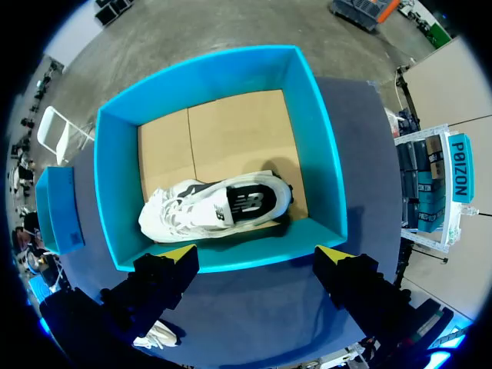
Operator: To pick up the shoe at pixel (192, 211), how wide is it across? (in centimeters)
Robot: 8.0cm, roughly.
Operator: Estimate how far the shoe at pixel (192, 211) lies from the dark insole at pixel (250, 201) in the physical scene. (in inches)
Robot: approx 3.8in
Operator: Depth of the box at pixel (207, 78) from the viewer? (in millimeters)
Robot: I'd say 225mm.
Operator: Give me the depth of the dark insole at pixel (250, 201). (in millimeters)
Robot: It's about 272mm away.
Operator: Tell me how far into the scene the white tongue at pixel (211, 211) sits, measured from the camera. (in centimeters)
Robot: The white tongue at pixel (211, 211) sits about 22.2cm away.
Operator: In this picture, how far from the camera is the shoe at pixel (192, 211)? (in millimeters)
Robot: 229mm, roughly.
